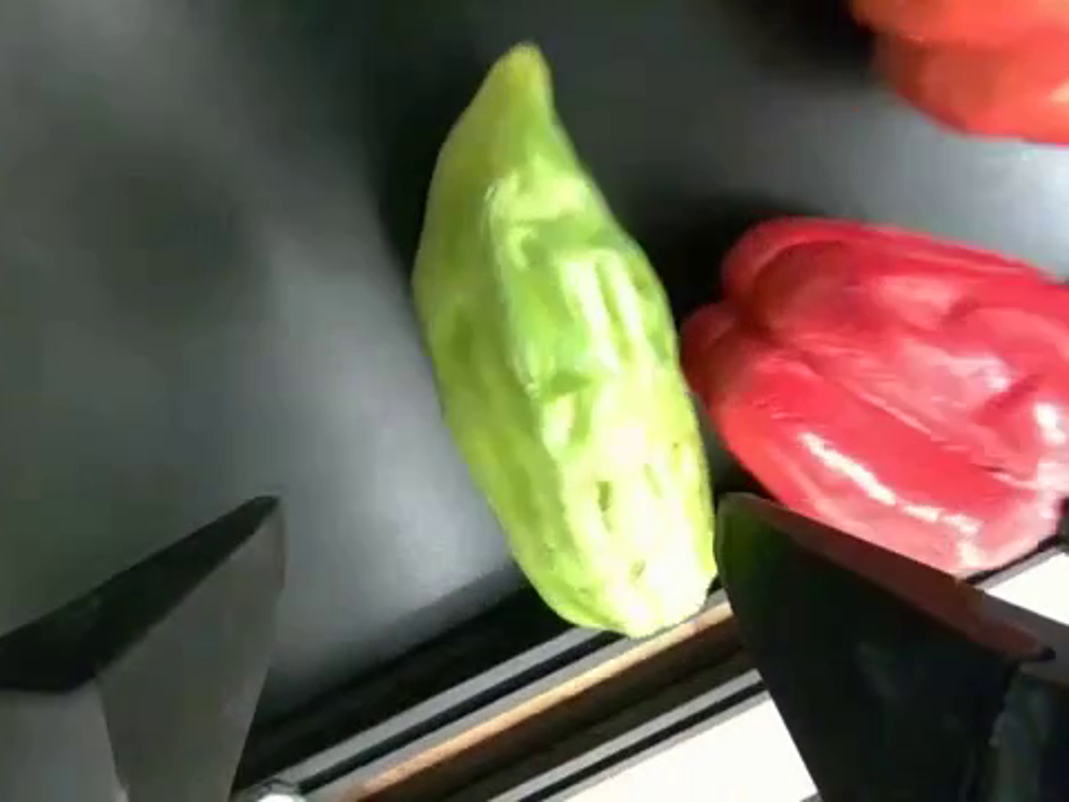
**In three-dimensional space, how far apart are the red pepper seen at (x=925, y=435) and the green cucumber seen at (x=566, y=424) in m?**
0.075 meters

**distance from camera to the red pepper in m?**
0.142 meters

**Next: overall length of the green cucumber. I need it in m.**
0.116 meters

